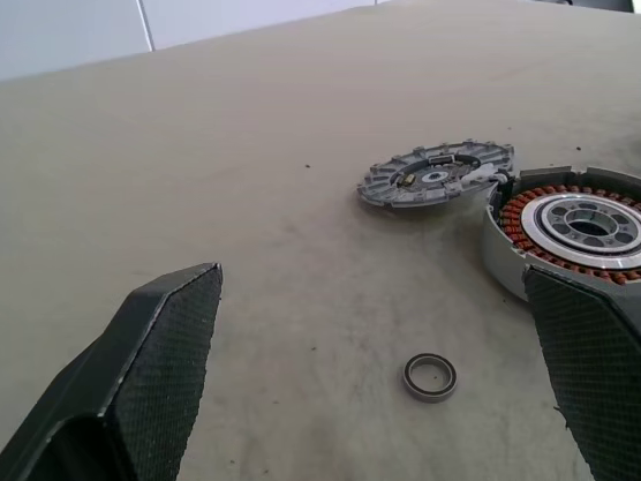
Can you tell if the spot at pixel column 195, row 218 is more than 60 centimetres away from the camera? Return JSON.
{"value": false}
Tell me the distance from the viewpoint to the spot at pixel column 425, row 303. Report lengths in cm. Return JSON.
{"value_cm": 19.3}
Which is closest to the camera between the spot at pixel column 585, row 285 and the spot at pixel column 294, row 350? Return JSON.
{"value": "spot at pixel column 585, row 285"}
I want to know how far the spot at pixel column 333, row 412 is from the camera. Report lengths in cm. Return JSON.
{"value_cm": 15.8}
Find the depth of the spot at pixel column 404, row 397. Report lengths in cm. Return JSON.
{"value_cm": 15.8}
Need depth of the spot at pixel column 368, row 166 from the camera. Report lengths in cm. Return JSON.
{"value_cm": 29.6}
